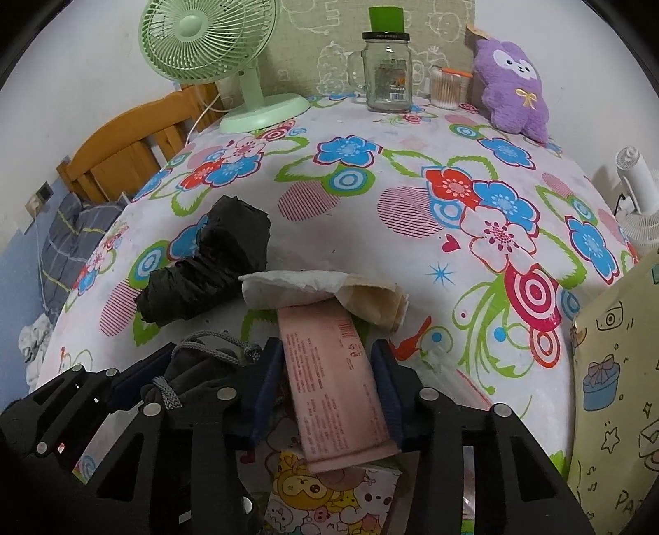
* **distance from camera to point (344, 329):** 12 centimeters
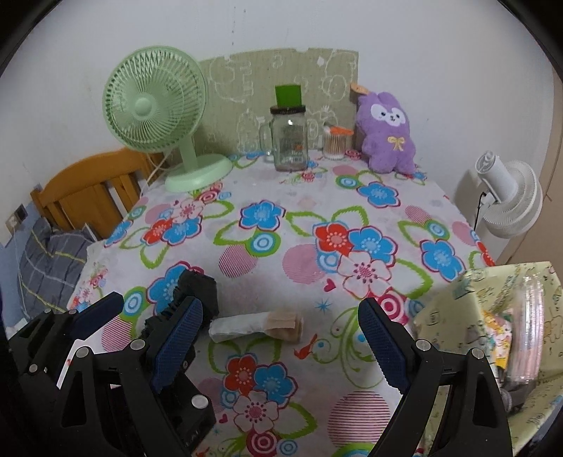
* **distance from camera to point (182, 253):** 29 centimeters
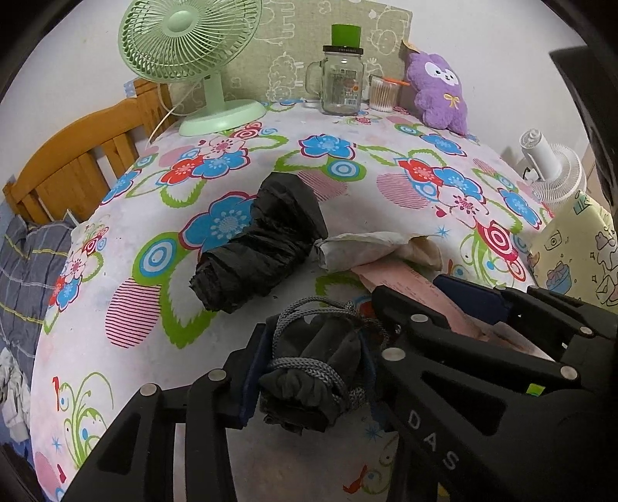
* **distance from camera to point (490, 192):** 24 centimeters
